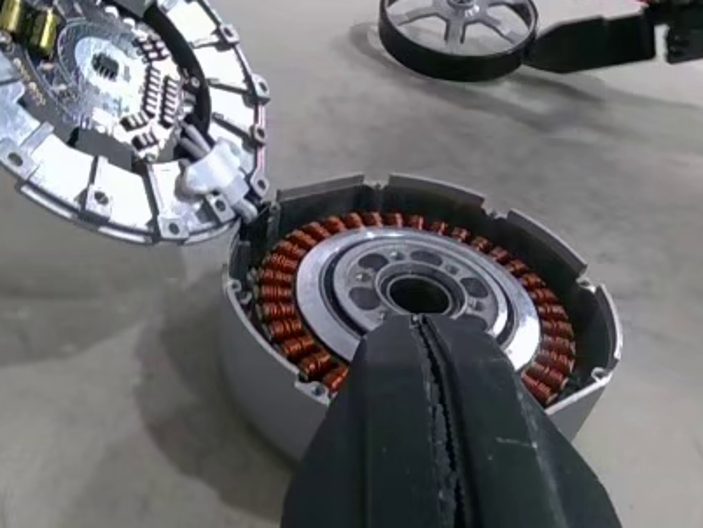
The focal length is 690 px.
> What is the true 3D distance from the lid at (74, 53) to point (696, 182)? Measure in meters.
approx. 0.254 m
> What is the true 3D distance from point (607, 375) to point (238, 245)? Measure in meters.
approx. 0.087 m
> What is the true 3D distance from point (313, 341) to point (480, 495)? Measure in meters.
approx. 0.088 m
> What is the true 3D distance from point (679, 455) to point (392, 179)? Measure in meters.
approx. 0.103 m
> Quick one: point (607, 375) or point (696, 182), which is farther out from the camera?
point (696, 182)
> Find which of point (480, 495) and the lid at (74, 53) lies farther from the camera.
the lid at (74, 53)
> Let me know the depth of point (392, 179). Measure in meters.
approx. 0.192 m
